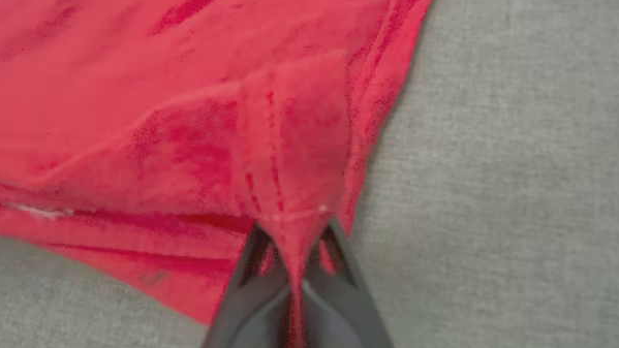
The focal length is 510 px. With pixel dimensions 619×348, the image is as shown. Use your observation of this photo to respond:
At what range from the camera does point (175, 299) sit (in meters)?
0.170

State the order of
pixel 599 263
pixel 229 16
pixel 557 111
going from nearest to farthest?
pixel 599 263 → pixel 557 111 → pixel 229 16

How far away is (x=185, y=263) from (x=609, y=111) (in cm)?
15.4

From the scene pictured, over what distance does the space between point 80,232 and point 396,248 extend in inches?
4.45

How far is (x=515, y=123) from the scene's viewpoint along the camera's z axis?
7.06 inches

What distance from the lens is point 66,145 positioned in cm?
18.8

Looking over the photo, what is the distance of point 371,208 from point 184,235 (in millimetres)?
64

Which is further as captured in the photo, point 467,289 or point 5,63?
point 5,63

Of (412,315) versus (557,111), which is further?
(557,111)

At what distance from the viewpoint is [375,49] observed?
207mm

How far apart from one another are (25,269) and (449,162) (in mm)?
163

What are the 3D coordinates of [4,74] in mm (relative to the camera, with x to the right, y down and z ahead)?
(-143, -47, 232)

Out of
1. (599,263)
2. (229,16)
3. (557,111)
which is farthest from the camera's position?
(229,16)

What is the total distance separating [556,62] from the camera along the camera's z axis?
0.626 ft

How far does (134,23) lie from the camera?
24.9 centimetres

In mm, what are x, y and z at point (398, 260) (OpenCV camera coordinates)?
(28, 27, 162)

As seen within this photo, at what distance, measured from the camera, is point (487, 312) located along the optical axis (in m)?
0.149

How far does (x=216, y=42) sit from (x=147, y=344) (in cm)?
13.0

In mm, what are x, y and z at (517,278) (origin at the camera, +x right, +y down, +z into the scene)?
(62, 31, 152)

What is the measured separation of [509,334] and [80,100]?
0.605 feet

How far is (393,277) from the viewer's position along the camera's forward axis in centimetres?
15.9

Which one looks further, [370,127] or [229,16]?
[229,16]

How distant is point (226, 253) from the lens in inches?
6.41
